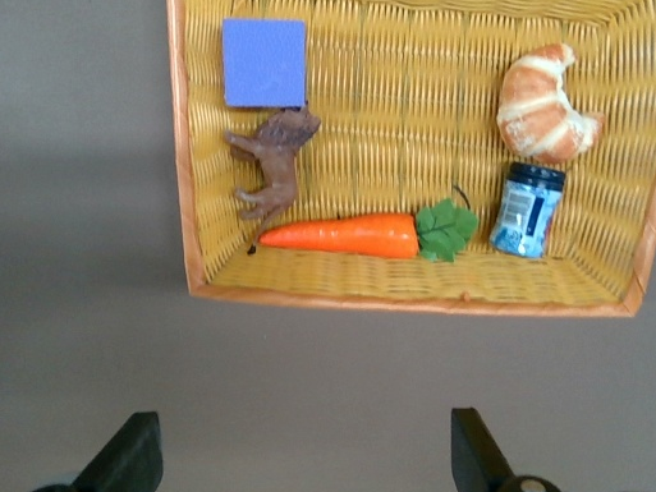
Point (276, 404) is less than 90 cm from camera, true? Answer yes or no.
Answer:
Yes.
